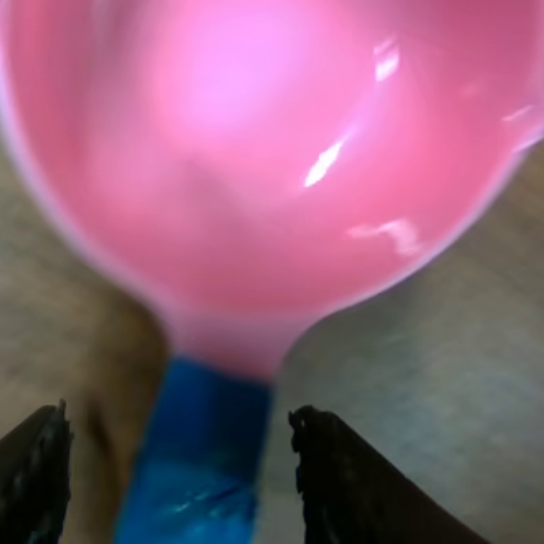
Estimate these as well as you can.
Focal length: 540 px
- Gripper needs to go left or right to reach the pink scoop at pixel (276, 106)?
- Confirmed: right.
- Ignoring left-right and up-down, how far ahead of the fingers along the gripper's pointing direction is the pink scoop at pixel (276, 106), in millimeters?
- The pink scoop at pixel (276, 106) is 32 mm ahead.
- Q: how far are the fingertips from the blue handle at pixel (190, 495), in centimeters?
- 1.1 cm, roughly.
